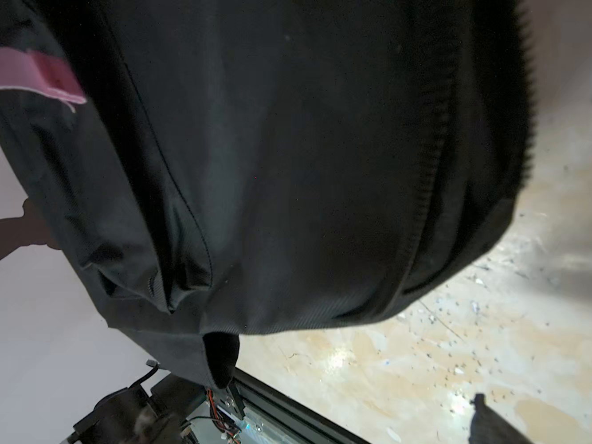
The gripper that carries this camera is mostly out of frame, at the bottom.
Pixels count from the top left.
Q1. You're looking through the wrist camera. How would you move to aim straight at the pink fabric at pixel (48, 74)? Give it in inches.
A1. left: 6 / up: 4

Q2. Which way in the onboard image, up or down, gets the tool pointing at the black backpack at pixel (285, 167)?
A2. up

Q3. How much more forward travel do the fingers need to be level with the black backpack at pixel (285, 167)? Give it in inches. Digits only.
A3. 2

